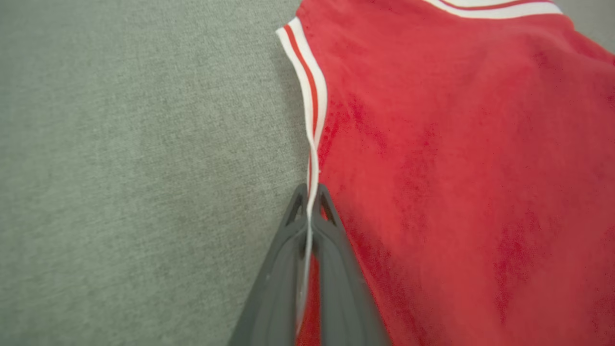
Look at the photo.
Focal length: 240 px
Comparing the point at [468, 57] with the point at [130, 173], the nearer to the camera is the point at [130, 173].
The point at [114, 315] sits 8 cm from the camera.
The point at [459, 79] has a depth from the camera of 12 cm.
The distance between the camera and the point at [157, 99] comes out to 11 cm.
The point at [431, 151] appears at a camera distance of 11 cm.
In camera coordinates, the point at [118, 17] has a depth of 13 cm.
